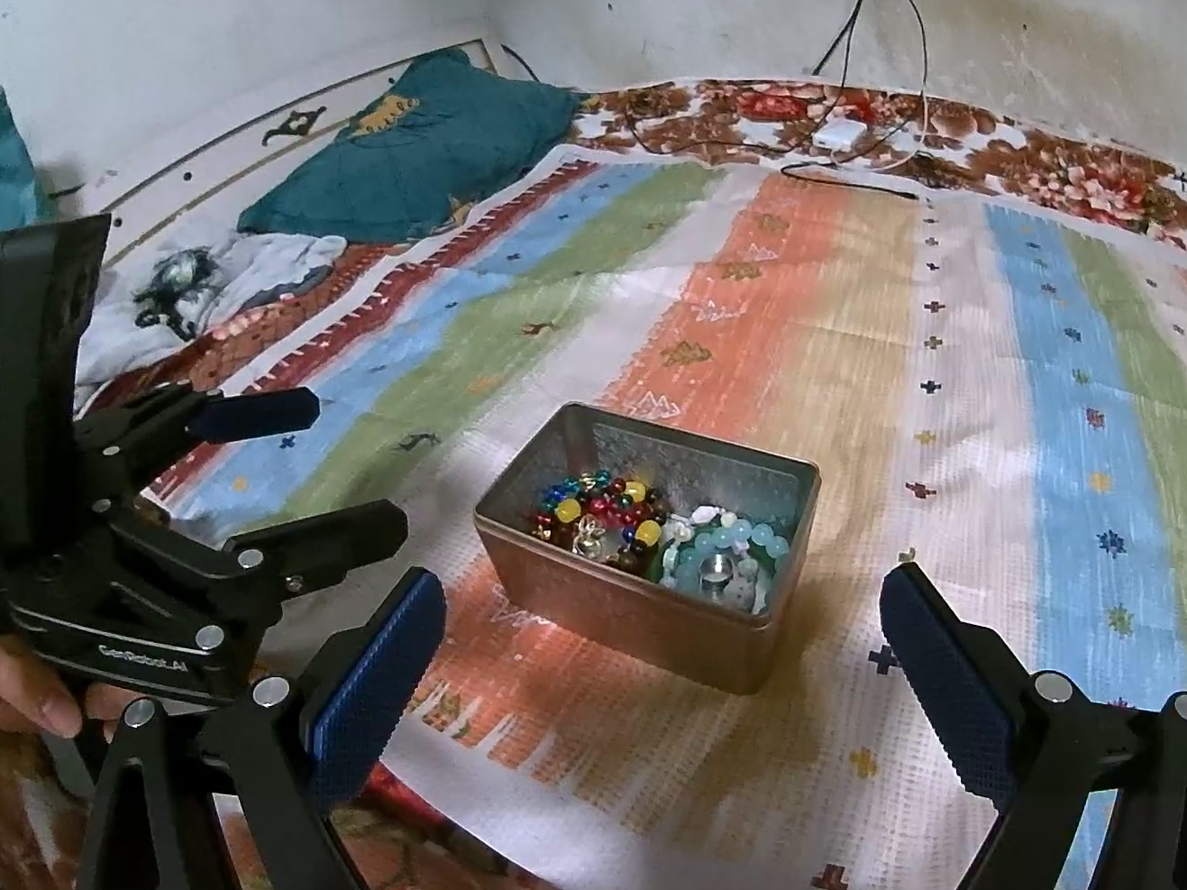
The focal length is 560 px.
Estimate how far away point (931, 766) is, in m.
0.186
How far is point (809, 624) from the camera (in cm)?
25.3
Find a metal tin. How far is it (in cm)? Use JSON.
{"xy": [720, 646], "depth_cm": 21.1}
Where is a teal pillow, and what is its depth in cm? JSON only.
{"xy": [450, 133], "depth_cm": 78.1}
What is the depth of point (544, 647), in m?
0.257
